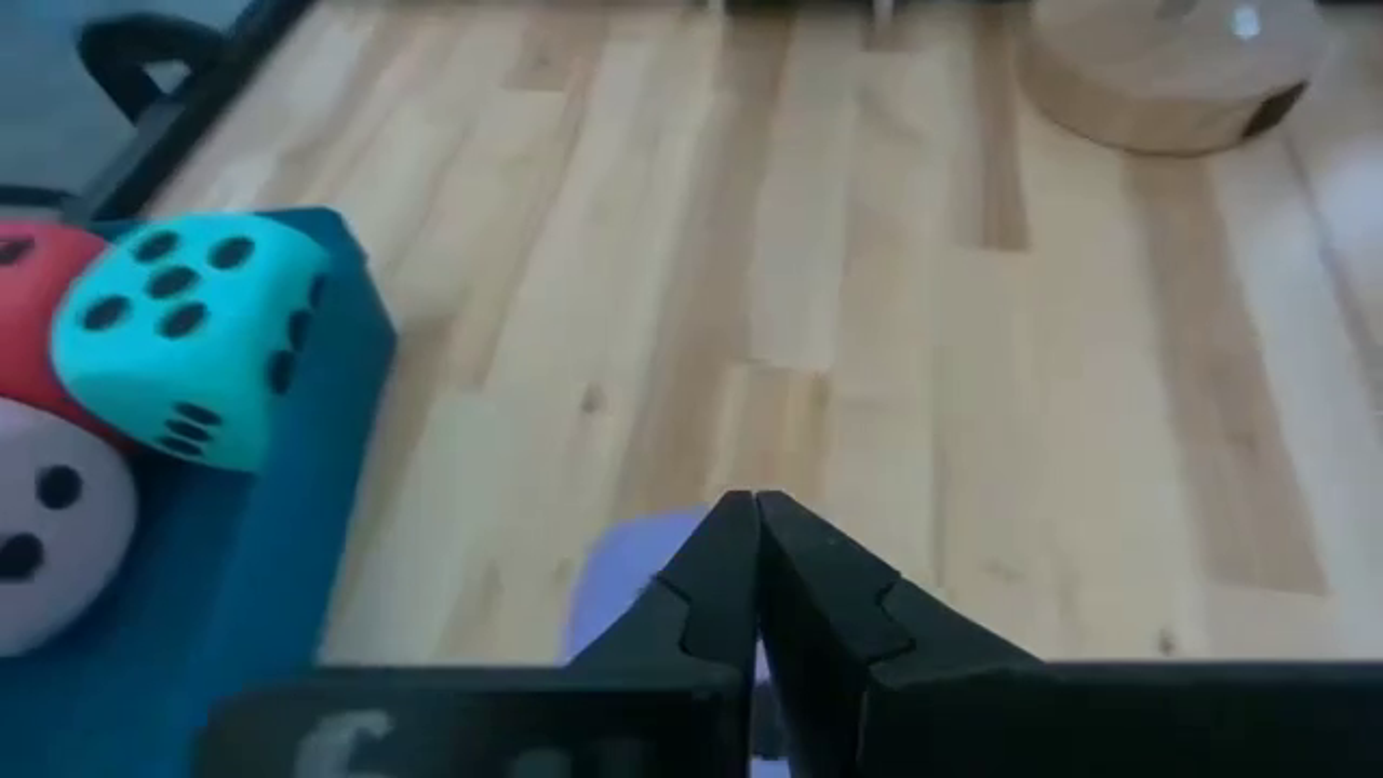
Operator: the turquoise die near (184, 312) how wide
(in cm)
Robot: Around 8.5 cm
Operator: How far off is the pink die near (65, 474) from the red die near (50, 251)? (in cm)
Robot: Around 8.7 cm
